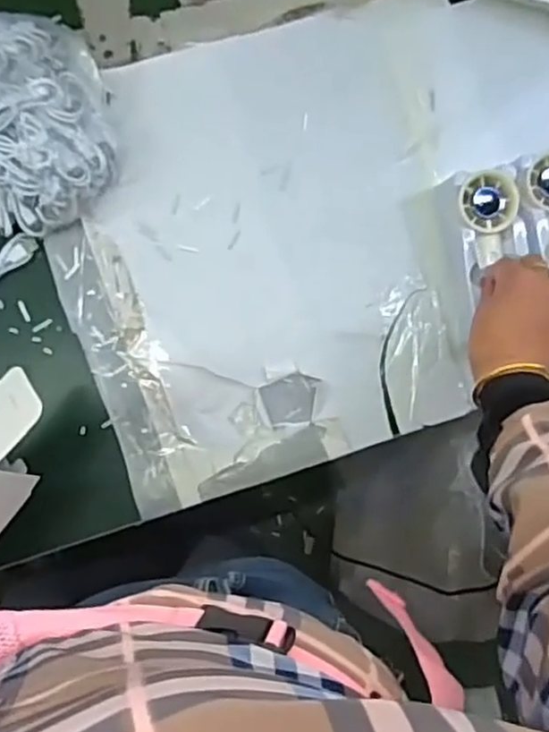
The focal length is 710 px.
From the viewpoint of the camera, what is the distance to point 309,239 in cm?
69.9

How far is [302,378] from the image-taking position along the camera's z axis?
2.238 ft

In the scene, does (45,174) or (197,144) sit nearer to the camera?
(45,174)

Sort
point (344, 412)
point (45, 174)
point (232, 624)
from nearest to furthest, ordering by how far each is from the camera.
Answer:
point (232, 624), point (45, 174), point (344, 412)

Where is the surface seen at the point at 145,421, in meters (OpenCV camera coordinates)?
(-0.120, 0.054, 0.671)

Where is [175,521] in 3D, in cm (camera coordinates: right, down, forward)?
(-17.2, 27.6, 123.7)

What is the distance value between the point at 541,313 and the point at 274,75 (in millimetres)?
344

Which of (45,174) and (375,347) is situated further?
(375,347)

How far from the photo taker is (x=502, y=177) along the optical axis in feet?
2.197

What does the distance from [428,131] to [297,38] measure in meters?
0.154

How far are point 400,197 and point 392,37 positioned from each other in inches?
5.92

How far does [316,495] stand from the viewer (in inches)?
55.18

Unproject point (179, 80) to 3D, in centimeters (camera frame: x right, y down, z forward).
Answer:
(-8.8, -26.3, 69.6)

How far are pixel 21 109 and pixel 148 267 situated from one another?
16.4 cm

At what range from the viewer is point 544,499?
0.413m

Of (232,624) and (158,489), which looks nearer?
(232,624)

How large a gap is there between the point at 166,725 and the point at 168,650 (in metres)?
0.154

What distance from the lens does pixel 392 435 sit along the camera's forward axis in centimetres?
69.1

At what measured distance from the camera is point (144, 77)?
0.688m

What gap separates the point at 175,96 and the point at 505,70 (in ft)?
1.093

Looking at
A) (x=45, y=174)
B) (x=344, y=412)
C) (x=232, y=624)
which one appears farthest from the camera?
(x=344, y=412)

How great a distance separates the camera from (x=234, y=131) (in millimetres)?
700

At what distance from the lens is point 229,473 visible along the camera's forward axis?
2.209 feet
